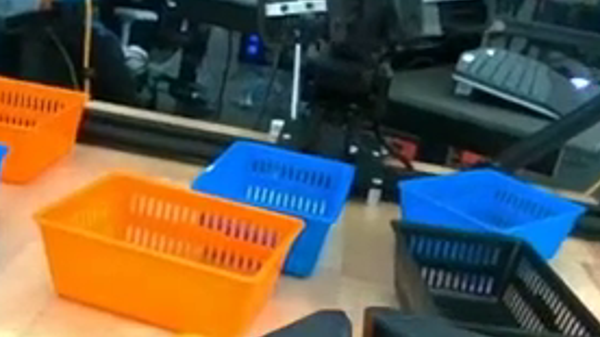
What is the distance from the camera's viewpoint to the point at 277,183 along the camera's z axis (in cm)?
66.8

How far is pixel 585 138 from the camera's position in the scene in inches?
37.46

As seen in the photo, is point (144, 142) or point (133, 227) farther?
point (144, 142)

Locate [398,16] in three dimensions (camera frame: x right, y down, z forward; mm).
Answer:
(76, -116, 552)

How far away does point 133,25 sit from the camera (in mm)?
2863

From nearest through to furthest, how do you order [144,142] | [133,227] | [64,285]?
1. [64,285]
2. [133,227]
3. [144,142]

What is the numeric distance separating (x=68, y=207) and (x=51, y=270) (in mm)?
48

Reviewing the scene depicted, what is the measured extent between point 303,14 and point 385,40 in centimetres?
7.2

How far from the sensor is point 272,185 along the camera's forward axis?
26.32 inches

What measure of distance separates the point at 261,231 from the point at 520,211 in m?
0.304

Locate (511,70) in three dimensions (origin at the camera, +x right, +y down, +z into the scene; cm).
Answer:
(33.1, -15.2, 111.8)

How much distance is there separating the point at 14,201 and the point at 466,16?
16.70 inches

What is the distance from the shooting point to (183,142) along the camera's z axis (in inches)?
31.58

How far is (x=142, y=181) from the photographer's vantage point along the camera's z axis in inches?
21.89

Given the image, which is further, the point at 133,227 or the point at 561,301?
the point at 133,227

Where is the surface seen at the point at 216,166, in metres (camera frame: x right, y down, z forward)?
(-0.073, -0.001, 0.614)

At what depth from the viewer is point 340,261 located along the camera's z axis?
62.2 cm

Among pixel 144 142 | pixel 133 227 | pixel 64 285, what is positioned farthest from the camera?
pixel 144 142

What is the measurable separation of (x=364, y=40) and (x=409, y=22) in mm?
38

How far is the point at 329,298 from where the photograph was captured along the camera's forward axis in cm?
54.4

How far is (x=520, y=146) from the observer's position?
2.625 ft

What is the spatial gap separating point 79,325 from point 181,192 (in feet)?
0.459
